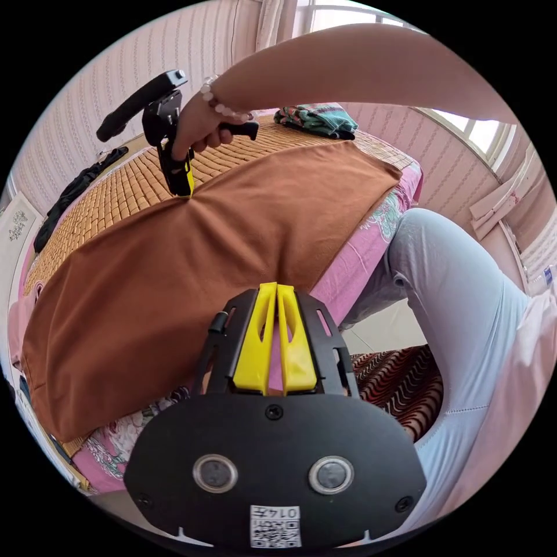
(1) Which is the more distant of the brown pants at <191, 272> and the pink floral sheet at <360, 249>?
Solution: the pink floral sheet
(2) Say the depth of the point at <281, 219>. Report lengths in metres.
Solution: 0.225 metres
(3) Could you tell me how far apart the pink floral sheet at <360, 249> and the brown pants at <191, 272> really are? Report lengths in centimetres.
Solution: 24.1 centimetres
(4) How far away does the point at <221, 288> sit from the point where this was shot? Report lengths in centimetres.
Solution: 17.6 centimetres
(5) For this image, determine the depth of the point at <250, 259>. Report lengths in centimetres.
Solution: 19.4 centimetres
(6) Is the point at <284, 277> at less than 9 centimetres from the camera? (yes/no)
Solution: no
